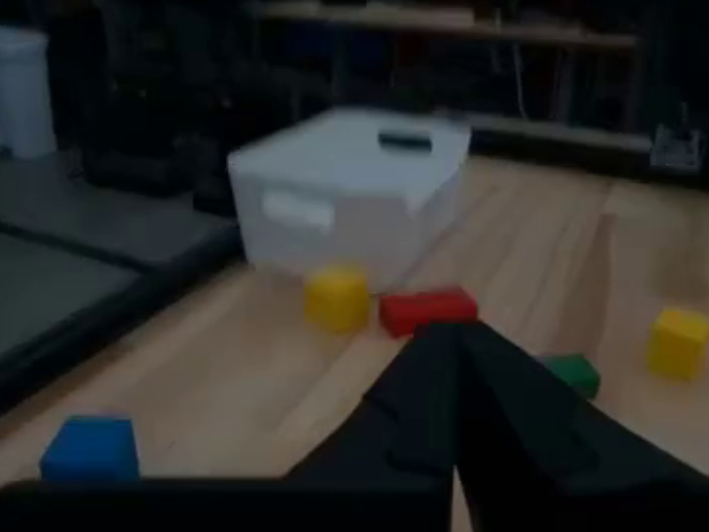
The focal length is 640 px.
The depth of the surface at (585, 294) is 46.2 cm.
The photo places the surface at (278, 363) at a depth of 38.8 cm.
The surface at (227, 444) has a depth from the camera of 32.5 cm.
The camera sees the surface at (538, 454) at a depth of 6.3 cm.
